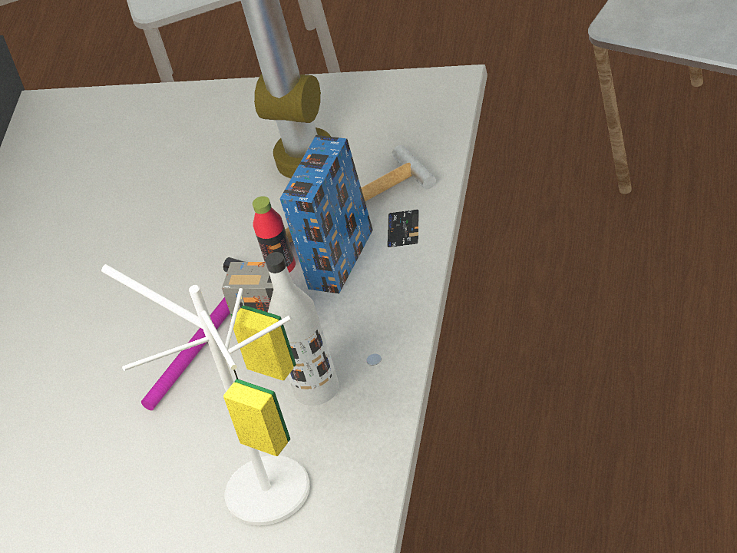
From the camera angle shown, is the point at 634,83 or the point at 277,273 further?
the point at 634,83

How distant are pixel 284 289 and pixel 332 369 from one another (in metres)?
0.20

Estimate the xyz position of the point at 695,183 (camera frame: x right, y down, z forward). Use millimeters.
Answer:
(731, -208, 5327)

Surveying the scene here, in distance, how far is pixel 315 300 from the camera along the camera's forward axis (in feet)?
13.31

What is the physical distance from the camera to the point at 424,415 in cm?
385.0

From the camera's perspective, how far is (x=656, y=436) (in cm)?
482.6

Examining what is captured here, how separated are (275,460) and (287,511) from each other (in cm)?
11.1

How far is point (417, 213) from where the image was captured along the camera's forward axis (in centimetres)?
415.8

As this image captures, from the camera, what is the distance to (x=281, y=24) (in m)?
4.09

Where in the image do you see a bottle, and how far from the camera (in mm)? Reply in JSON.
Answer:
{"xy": [271, 231], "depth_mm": 4047}

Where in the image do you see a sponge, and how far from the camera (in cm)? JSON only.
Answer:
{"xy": [256, 417], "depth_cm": 336.5}

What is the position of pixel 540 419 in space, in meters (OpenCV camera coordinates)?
(0.354, 0.295, 4.923)

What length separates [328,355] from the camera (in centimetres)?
384.5

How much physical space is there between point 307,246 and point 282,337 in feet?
1.28

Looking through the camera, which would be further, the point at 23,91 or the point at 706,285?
the point at 706,285

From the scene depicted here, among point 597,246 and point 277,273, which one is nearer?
point 277,273

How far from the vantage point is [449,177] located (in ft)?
13.81

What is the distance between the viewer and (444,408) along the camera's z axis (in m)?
5.00

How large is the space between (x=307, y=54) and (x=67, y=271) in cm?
182.3
